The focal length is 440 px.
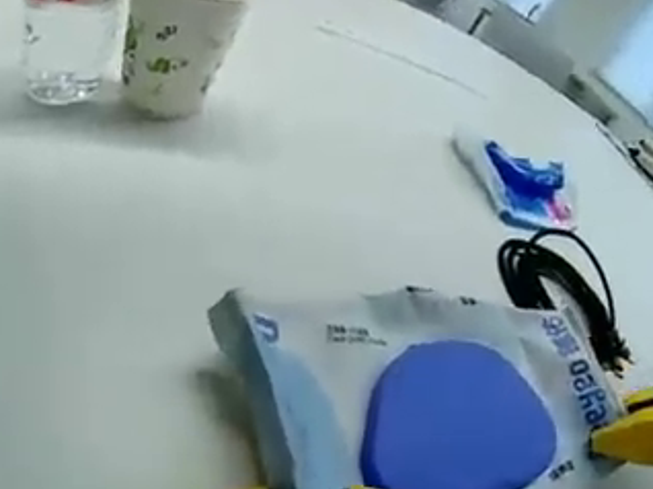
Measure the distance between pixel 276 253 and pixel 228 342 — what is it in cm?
6.3

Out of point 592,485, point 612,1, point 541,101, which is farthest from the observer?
point 612,1

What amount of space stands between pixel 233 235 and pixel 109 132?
94 mm

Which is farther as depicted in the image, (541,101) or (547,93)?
(547,93)

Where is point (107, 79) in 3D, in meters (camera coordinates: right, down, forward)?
(-0.137, -0.110, 0.239)

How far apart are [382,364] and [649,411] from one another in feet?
0.473

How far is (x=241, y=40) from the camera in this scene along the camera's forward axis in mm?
364

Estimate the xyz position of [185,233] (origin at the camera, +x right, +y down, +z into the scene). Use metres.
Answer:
(-0.060, -0.006, 0.179)

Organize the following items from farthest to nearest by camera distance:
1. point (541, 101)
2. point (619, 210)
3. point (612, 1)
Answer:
1. point (612, 1)
2. point (541, 101)
3. point (619, 210)

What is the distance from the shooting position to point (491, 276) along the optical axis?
25.9cm

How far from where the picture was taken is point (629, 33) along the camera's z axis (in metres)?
2.111

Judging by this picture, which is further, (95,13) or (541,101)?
(541,101)

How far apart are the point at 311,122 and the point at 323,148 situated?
0.031 m

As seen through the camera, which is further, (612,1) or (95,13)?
(612,1)

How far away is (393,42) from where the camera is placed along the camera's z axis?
59.8cm

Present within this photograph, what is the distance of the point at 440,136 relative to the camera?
38.6 cm

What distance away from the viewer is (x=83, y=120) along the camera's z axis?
0.668 feet

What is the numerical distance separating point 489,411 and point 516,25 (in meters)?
1.843

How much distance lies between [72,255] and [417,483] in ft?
0.503

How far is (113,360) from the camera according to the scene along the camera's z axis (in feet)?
0.419

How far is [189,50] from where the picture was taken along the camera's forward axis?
0.199 m

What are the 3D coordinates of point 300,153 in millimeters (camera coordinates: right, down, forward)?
(-15, -56, 261)

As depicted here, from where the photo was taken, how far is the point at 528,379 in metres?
0.196
